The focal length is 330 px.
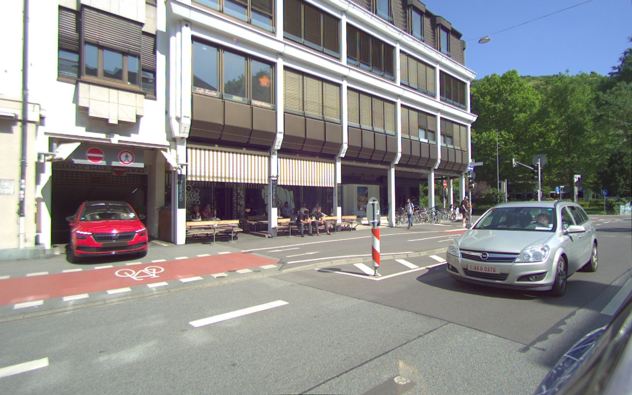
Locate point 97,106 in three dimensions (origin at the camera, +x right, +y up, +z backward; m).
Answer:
(-6.53, 2.56, -9.97)

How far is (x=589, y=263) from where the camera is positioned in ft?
22.2

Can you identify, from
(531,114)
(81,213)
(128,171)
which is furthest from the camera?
(531,114)

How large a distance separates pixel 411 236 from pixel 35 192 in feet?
43.9

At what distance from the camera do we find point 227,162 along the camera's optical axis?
13.0m

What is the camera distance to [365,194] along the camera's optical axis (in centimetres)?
2345

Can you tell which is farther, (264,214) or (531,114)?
(531,114)

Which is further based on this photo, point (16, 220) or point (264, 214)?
point (264, 214)

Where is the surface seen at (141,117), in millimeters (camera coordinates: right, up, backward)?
(-5823, 2504, -11174)

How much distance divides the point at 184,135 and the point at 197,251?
414 cm

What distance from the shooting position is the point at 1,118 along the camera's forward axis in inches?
333

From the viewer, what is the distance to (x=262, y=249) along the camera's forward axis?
10580mm

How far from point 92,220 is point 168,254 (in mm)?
2166

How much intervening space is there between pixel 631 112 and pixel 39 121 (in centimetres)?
5773

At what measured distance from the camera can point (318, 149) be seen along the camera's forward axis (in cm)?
1574

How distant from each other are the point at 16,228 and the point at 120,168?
540 centimetres

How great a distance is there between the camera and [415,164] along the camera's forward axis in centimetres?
2139

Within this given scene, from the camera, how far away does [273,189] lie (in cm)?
1421

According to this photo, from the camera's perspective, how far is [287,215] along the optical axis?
1709cm

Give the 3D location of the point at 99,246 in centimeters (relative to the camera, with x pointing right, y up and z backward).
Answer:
(-529, -127, -815)

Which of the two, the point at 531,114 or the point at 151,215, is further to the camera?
the point at 531,114

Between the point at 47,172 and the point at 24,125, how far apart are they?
3.75 metres

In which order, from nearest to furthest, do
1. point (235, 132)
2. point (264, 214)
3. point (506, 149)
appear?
point (235, 132), point (264, 214), point (506, 149)
